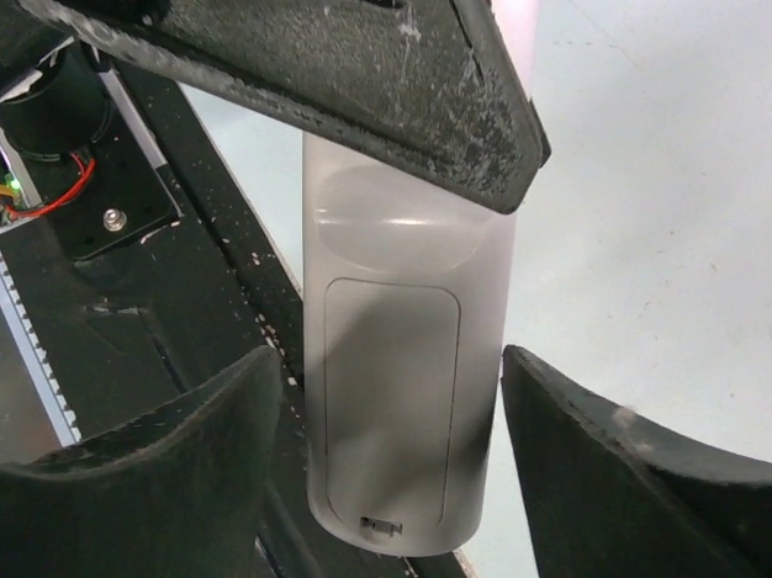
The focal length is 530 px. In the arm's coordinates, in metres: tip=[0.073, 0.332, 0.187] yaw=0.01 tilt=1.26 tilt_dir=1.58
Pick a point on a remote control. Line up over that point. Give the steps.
Remote control: pixel (407, 248)
Where the gripper would land: (391, 358)
Error right in the image ~ 0.003 m
Error up in the image ~ 0.006 m
Image right, in the arm's axes = (cos(yaw), sin(yaw)) = (cos(0.01), sin(0.01)) = (1.000, 0.010)
Image up, in the arm's axes = (-sin(yaw), cos(yaw)) = (-0.010, 1.000)
Move = error right * image right + error up * image up = 0.003 * (1.000, 0.010) + 0.006 * (-0.010, 1.000) = (0.003, 0.006) m
New position = tip + move = (0.073, 0.332) + (0.003, 0.006) = (0.076, 0.338) m
Length of the move = sqrt(0.003**2 + 0.006**2) = 0.007 m
Already lined up (within 0.02 m)? 0.007 < 0.02, so yes
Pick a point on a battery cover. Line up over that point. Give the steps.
Battery cover: pixel (389, 427)
Where the gripper would land: (391, 358)
Error right in the image ~ 0.000 m
Error up in the image ~ -0.024 m
Image right, in the arm's axes = (cos(yaw), sin(yaw)) = (cos(0.01), sin(0.01)) = (1.000, 0.010)
Image up, in the arm's axes = (-sin(yaw), cos(yaw)) = (-0.010, 1.000)
Move = error right * image right + error up * image up = 0.000 * (1.000, 0.010) + (-0.024) * (-0.010, 1.000) = (0.000, -0.024) m
New position = tip + move = (0.073, 0.332) + (0.000, -0.024) = (0.073, 0.308) m
Length of the move = sqrt(0.000**2 + (-0.024)**2) = 0.024 m
Already lined up (within 0.02 m)? 0.024 >= 0.02, so no
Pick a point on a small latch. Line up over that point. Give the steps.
Small latch: pixel (381, 528)
Where the gripper would land: (391, 358)
Error right in the image ~ -0.001 m
Error up in the image ~ -0.044 m
Image right, in the arm's axes = (cos(yaw), sin(yaw)) = (cos(0.01), sin(0.01)) = (1.000, 0.010)
Image up, in the arm's axes = (-sin(yaw), cos(yaw)) = (-0.010, 1.000)
Move = error right * image right + error up * image up = -0.001 * (1.000, 0.010) + (-0.044) * (-0.010, 1.000) = (-0.001, -0.044) m
New position = tip + move = (0.073, 0.332) + (-0.001, -0.044) = (0.072, 0.288) m
Length of the move = sqrt((-0.001)**2 + (-0.044)**2) = 0.044 m
Already lined up (within 0.02 m)? 0.044 >= 0.02, so no
